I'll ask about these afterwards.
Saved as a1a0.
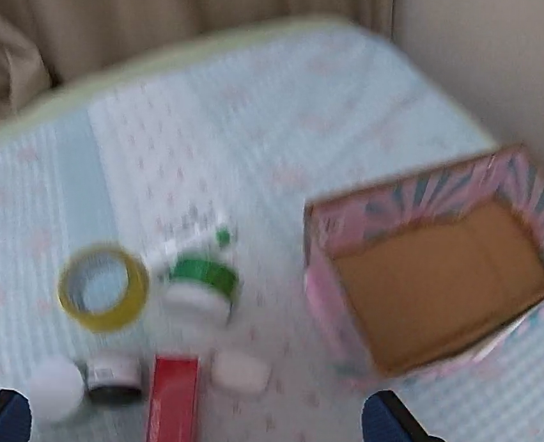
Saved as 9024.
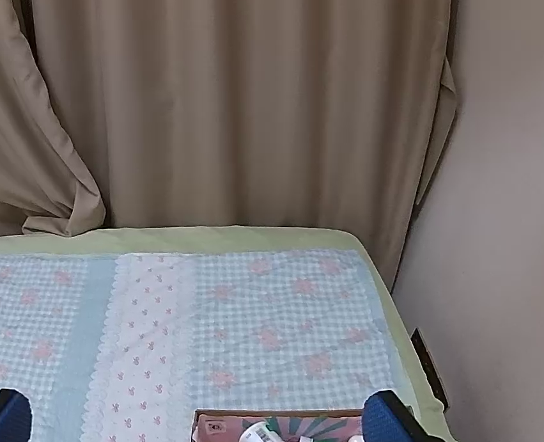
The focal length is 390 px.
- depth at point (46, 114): 0.71 metres
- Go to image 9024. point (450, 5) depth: 0.69 metres
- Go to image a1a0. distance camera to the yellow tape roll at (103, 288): 0.41 metres
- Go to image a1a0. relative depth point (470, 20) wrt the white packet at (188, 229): 0.24 metres
